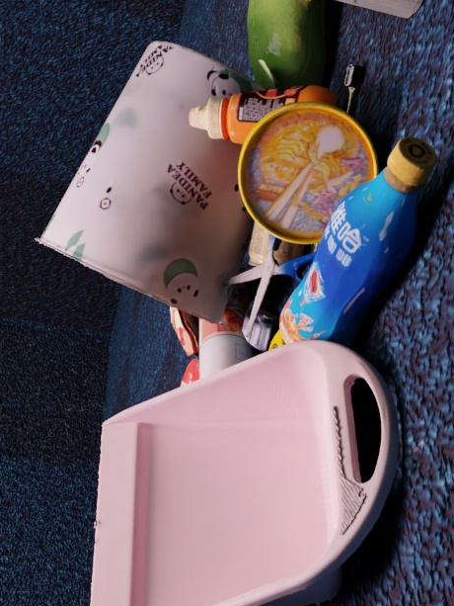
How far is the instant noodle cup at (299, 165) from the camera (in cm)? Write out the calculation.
Endpoints: (347, 114), (253, 220)
Physical span ≈ 12.6 cm
Span in pixels = √((347 − 253)² + (220 − 114)²) = 142 px
Focal length ≈ 910 px
Distance = focal length × physical span / span in pixels = 910 × 12.6 / 142 = 80.7 cm
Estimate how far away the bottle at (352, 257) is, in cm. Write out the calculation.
Endpoints: (419, 138), (315, 339)
Physical span ≈ 17.2 cm
Span in pixels = √((419 − 315)² + (339 − 138)²) = 226 px
Distance = focal length × physical span / span in pixels = 910 × 17.2 / 226 = 69.3 cm
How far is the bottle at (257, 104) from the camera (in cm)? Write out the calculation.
Endpoints: (189, 123), (336, 103)
Physical span ≈ 14.7 cm
Span in pixels = √((336 − 189)² + (123 − 103)²) = 148 px
Distance = focal length × physical span / span in pixels = 910 × 14.7 / 148 = 90.4 cm
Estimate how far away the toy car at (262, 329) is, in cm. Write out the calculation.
Endpoints: (263, 308), (263, 351)
Physical span ≈ 5.1 cm
Span in pixels = 351 − 308 = 43 px
Distance = focal length × physical span / span in pixels = 910 × 5.1 / 43 = 107.9 cm
